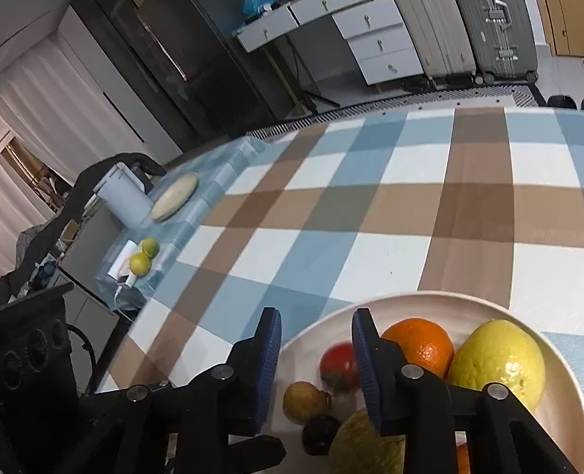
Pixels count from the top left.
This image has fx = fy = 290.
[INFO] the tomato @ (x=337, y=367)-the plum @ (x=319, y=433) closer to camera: plum
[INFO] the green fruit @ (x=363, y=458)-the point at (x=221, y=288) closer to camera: green fruit @ (x=363, y=458)
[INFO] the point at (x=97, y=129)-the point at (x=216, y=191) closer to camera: point at (x=216, y=191)
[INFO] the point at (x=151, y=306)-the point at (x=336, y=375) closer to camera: point at (x=336, y=375)
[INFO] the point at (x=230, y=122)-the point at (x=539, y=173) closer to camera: point at (x=539, y=173)
